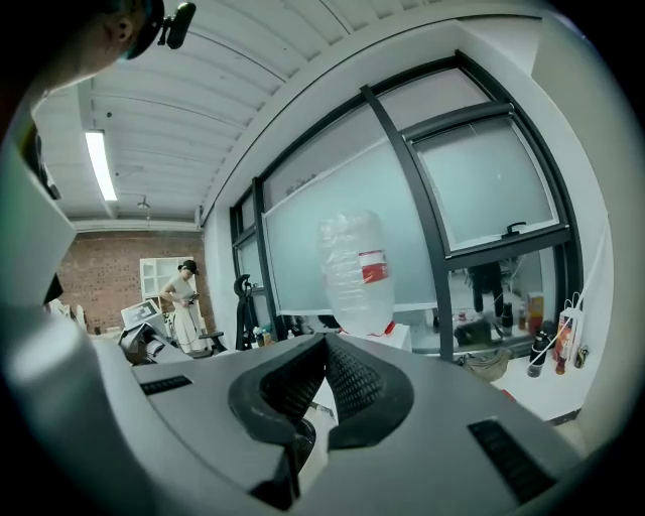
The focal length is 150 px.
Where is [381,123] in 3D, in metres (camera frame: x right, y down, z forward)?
(0.419, -1.004, 0.855)

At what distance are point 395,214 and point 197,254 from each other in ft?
12.053

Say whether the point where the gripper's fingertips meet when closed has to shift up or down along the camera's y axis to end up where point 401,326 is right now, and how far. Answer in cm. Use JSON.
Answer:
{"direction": "down", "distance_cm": 23.7}

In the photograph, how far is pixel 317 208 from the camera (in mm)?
1329

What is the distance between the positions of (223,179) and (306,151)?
1403mm

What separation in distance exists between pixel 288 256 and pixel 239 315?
81.6 cm

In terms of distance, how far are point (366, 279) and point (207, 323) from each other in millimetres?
3497

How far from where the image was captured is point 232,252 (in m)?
2.374

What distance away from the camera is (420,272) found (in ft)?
2.827

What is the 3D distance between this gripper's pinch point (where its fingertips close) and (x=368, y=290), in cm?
39.4

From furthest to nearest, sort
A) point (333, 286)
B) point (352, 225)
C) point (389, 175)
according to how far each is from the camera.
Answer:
point (389, 175), point (333, 286), point (352, 225)

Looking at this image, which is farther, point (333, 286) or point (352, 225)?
point (333, 286)

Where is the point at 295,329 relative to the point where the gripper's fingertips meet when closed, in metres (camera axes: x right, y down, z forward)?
(-0.330, 0.764, 1.561)

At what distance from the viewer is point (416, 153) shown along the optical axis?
2.509 ft

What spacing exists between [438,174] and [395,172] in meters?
0.287

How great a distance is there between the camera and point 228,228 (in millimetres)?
2387

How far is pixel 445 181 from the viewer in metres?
0.709

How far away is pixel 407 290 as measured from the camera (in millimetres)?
917

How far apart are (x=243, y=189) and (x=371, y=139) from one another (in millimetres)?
1985

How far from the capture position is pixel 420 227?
840 millimetres

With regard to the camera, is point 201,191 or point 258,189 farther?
point 201,191

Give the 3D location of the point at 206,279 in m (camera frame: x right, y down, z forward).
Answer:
(-2.525, 0.431, 2.736)

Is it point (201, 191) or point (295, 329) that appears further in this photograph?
point (201, 191)

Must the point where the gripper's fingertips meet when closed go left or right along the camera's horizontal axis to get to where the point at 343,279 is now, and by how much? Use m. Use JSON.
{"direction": "right", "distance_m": 0.068}

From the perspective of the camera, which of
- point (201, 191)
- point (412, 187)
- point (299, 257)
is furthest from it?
point (201, 191)

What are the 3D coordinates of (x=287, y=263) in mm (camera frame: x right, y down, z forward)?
(-402, 45, 1623)

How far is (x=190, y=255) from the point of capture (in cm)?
259.6
